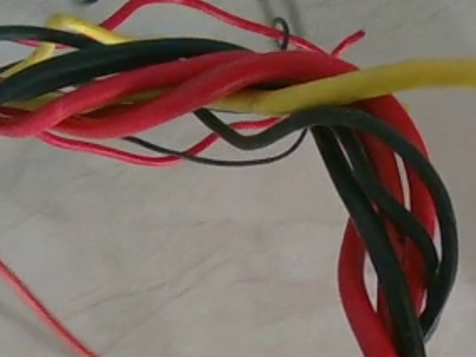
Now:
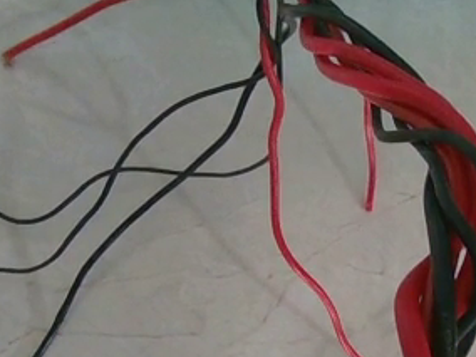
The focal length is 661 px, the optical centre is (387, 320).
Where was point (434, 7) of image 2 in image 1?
out of view
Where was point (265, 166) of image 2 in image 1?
out of view
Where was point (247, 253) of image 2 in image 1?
out of view
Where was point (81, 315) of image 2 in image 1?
out of view
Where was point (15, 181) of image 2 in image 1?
out of view
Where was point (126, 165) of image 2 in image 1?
out of view
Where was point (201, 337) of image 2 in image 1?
out of view
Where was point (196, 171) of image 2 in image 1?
out of view
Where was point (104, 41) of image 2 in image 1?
out of view
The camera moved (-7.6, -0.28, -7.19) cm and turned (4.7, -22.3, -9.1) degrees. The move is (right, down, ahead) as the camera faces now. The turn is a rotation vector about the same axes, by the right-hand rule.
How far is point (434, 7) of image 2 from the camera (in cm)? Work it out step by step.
Same point in image 1: out of view, so can't triangulate
Depth ≈ 31.8 cm
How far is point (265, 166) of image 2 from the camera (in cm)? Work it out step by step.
Same point in image 1: out of view, so can't triangulate
Depth ≈ 28.2 cm
